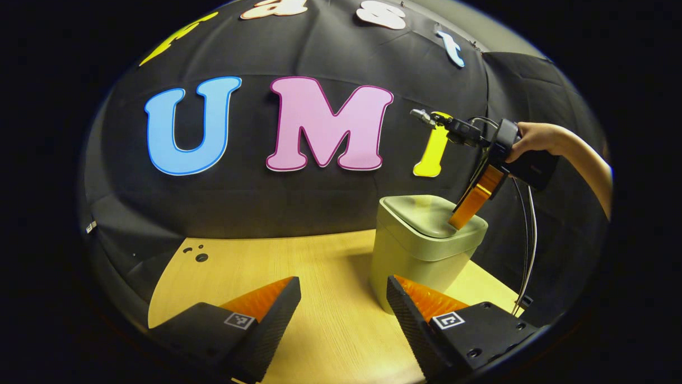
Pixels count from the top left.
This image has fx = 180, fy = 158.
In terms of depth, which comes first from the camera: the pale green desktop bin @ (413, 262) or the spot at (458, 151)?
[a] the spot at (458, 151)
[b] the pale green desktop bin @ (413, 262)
b
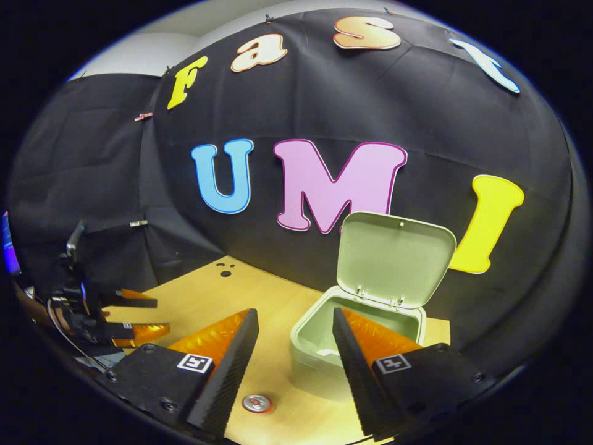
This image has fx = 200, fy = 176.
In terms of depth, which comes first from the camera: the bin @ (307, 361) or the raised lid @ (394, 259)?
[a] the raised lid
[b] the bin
b
